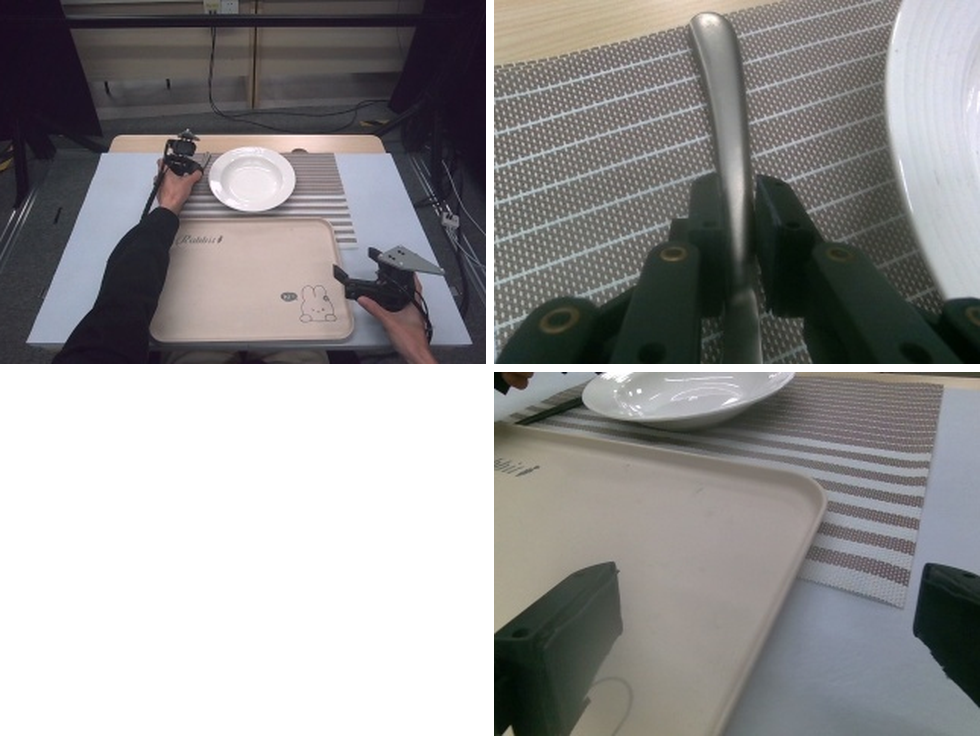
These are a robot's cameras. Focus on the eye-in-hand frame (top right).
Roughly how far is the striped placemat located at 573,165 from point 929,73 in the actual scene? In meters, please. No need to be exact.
About 0.11 metres.
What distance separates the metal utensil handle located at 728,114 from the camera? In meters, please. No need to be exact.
About 0.11 metres from the camera.
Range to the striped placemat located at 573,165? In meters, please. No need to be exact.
0.11 metres or so.
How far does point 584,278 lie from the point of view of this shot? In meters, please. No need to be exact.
Maybe 0.10 metres.
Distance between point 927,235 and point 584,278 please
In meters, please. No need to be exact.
~0.09 metres
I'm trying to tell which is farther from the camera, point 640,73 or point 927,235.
Point 640,73 is further away.
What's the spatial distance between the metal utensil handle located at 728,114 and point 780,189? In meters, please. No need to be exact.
Roughly 0.03 metres in a straight line.
